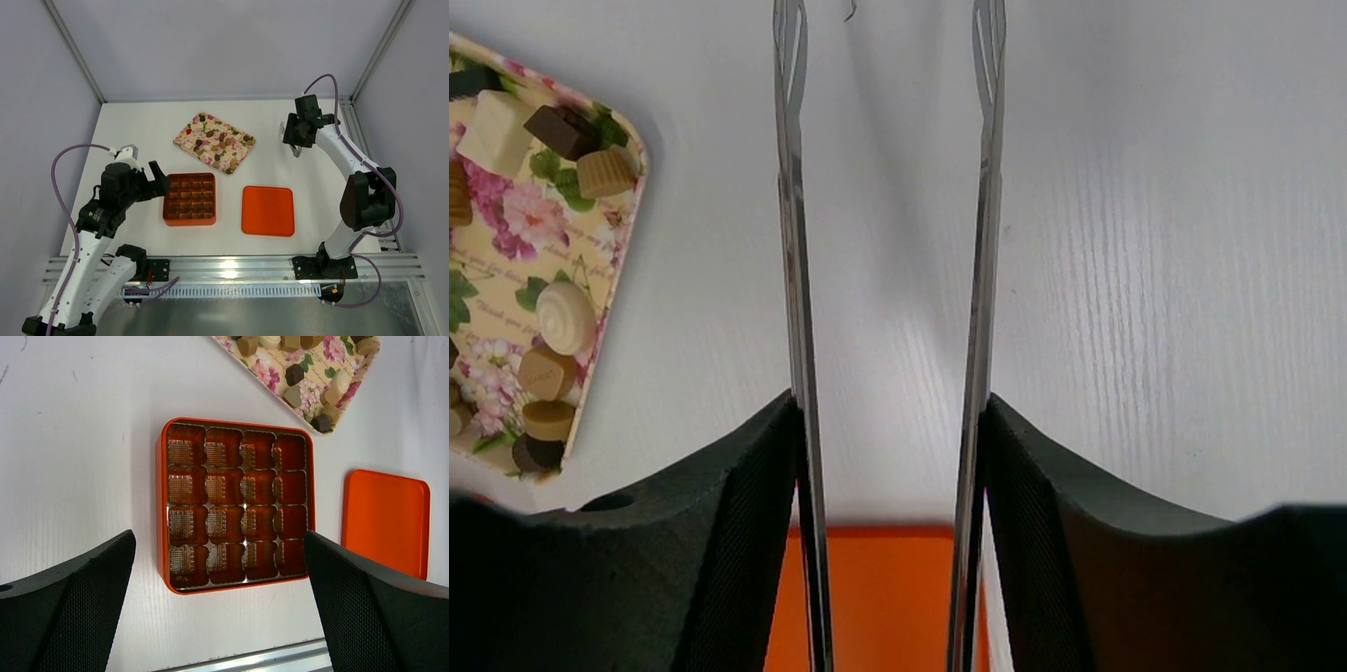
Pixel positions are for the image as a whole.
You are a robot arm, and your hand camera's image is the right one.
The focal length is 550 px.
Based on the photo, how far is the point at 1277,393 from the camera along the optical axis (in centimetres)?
25.6

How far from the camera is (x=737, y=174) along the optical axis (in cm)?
25.7

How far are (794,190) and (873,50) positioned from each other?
0.070 metres

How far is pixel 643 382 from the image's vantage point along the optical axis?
0.293m

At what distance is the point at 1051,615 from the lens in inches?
2.93

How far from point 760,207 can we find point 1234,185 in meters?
0.211

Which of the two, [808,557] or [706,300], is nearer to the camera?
[706,300]

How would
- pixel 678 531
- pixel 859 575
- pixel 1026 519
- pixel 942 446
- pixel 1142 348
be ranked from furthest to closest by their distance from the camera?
pixel 859 575, pixel 942 446, pixel 1142 348, pixel 1026 519, pixel 678 531

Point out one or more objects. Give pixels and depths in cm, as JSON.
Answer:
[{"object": "flat orange lid", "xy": [886, 604], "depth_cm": 31.3}]

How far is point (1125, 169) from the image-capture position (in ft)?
0.779

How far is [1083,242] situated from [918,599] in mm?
214

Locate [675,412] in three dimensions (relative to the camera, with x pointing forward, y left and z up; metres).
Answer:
(0.296, 0.122, -0.042)

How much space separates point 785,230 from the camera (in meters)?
0.259

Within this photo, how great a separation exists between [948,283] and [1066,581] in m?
0.201

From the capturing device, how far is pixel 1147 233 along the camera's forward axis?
24.4 centimetres

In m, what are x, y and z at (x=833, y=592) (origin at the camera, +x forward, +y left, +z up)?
(0.319, 0.039, -0.150)

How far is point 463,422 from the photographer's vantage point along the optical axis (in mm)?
301

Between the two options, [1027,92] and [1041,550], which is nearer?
[1041,550]
